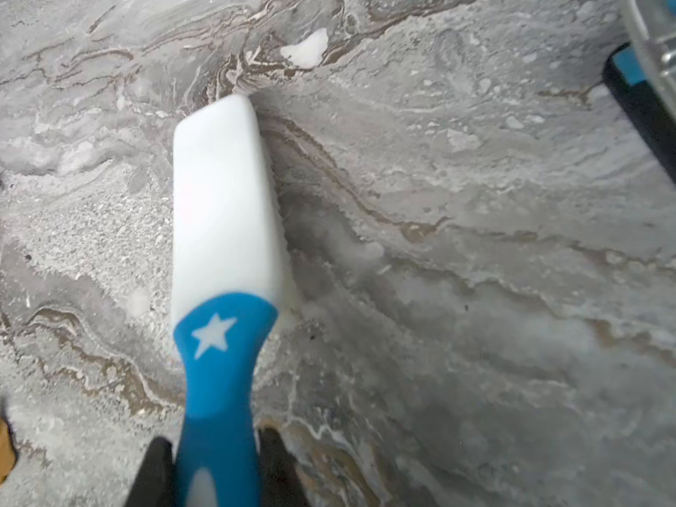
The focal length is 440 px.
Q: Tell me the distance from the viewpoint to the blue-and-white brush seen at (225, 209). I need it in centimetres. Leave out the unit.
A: 13.5
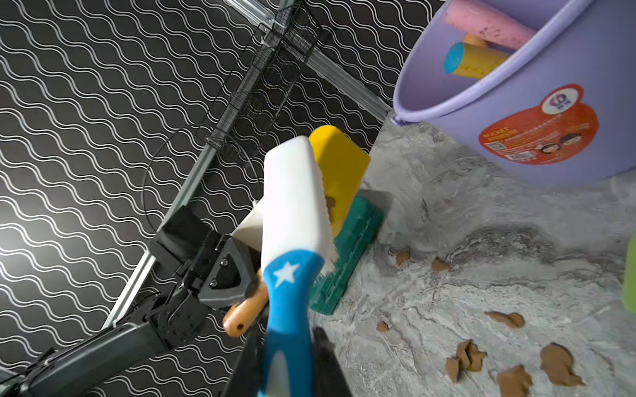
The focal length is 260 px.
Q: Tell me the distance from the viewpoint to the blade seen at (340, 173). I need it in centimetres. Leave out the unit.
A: 21.2
